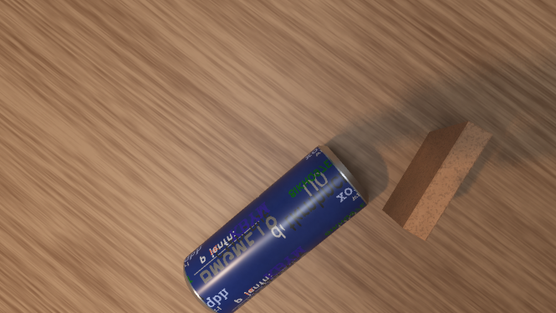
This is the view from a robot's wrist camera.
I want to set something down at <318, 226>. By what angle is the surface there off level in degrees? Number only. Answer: 34
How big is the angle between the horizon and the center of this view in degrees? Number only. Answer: 83
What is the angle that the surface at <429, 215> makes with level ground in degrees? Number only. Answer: 0
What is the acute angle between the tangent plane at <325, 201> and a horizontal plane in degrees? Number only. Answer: 10
